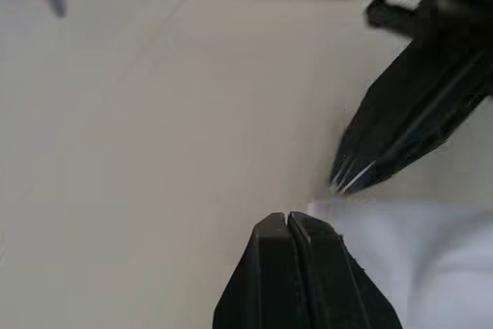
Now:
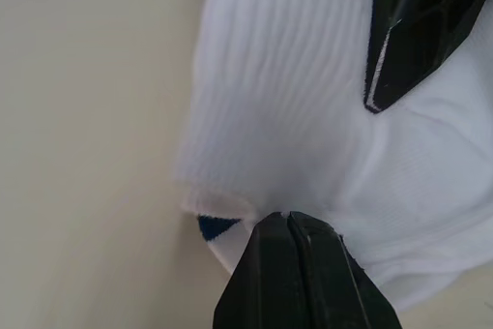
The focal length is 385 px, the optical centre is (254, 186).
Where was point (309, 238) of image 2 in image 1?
on the gripper
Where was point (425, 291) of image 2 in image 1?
out of view
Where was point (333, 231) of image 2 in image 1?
on the gripper
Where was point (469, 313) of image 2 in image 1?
out of view
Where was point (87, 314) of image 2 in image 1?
out of view
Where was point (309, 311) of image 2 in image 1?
on the gripper
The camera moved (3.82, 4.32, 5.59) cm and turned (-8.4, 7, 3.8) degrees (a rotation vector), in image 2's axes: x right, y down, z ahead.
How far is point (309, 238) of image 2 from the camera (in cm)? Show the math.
In image 1: it moves with the camera, so can't triangulate
Depth ~ 7.3 cm
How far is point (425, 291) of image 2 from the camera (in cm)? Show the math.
In image 1: out of view, so can't triangulate
Depth ~ 9.7 cm
